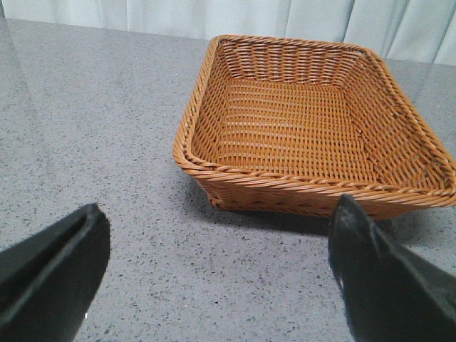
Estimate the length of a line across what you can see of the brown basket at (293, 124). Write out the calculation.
Physical span ≈ 24.2 cm
Edge pixels: (183, 118), (435, 136)
Span in pixels = √((435 − 183)² + (136 − 118)²) = 253 px
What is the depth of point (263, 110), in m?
0.467
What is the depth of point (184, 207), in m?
0.327
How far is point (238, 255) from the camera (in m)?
0.289
